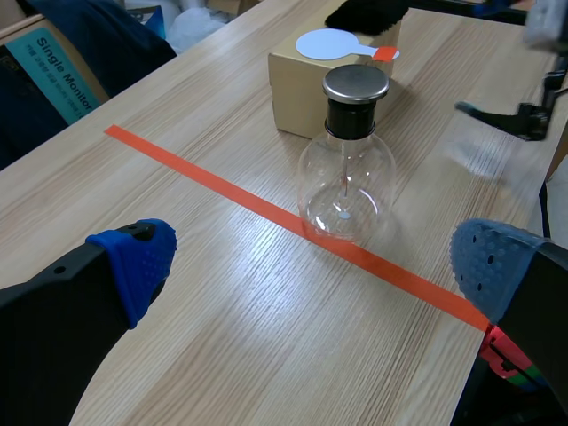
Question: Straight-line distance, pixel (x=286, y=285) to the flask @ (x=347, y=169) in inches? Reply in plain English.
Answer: 4.8 inches or so.

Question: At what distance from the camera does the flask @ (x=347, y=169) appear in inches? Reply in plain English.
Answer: Depth: 11.8 inches.

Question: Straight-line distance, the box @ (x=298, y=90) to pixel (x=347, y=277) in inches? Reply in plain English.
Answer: My estimate is 8.7 inches.

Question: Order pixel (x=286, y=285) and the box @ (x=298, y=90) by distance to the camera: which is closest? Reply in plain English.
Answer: Going with pixel (x=286, y=285).

